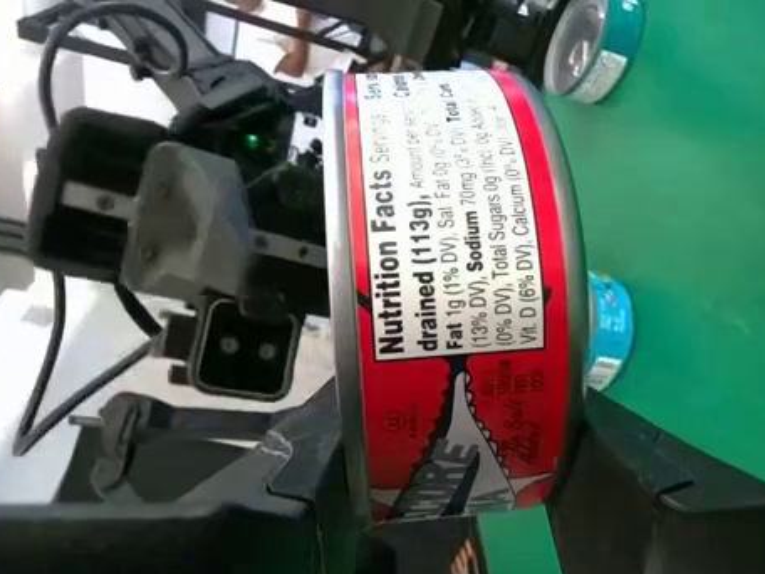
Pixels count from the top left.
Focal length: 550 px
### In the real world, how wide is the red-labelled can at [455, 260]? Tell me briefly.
About 1.3in across.

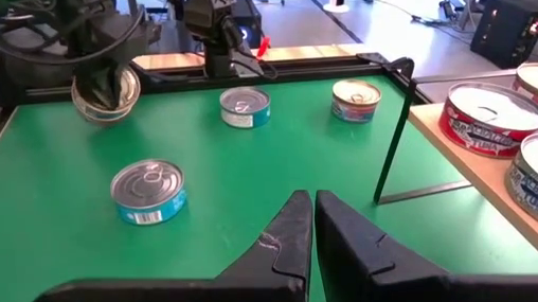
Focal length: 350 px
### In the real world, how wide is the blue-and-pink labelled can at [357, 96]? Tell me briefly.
About 3.0in across.

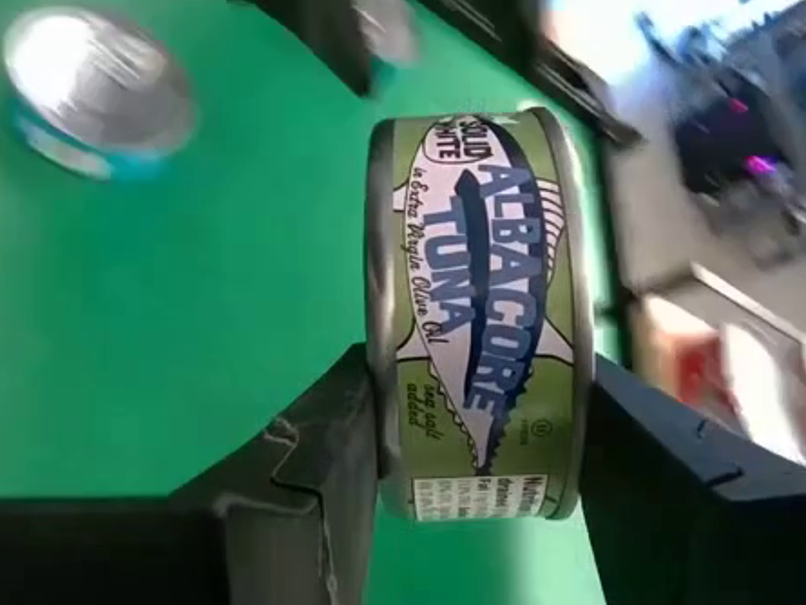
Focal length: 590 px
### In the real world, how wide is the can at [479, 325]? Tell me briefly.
About 1.3in across.

